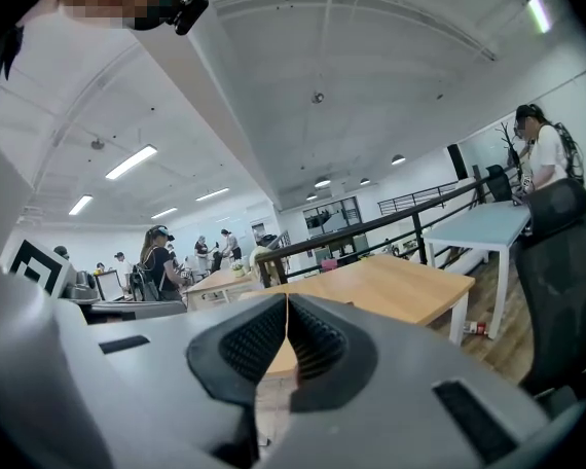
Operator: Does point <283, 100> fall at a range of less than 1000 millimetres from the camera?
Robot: No
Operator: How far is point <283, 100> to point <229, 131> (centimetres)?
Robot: 191.5
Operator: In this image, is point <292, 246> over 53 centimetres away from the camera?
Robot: Yes
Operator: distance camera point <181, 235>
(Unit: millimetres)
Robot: 5270
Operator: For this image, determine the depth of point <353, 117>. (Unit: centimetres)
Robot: 317.4
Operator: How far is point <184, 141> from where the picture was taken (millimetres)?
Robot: 2748
